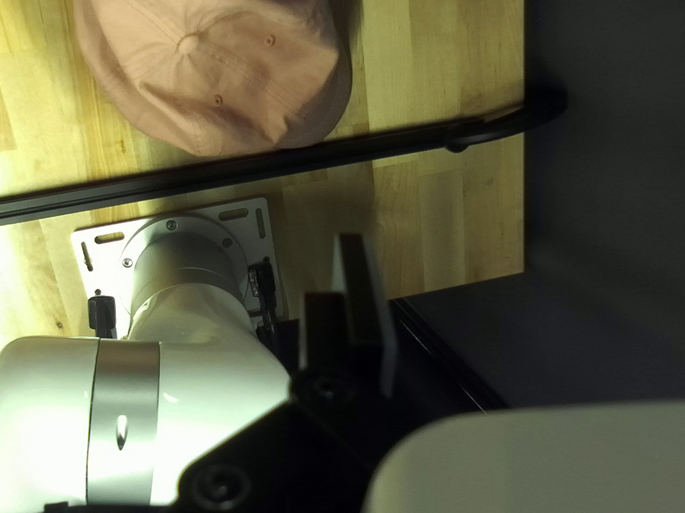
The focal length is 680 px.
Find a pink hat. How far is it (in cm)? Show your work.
Position in the image: (207, 38)
Edge pixels: (81, 47), (345, 47)
Apparent span = 345 - 81 = 264 px
Real span ≈ 19.1 cm
Distance from the camera = focal length × real span / apparent span = 680 × 19.1 / 264 = 49.2 cm
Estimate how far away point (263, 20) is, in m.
0.462
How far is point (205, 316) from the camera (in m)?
0.430
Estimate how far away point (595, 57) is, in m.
0.571
